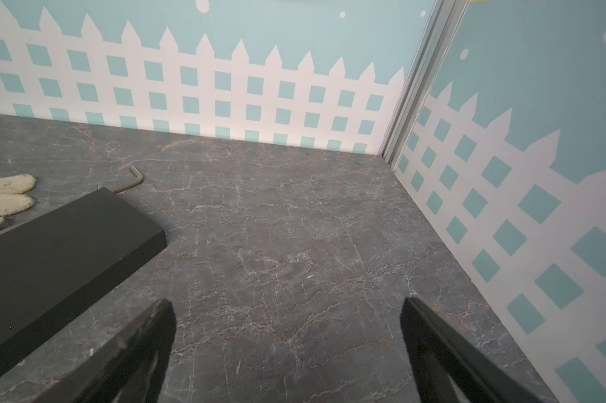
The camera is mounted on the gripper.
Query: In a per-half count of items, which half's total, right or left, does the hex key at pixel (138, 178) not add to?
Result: Right.
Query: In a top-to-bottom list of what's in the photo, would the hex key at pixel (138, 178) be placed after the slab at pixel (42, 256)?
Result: No.
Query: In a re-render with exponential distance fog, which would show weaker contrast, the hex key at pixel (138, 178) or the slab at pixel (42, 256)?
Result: The hex key.
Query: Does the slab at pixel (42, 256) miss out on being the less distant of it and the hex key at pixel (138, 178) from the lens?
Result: No.
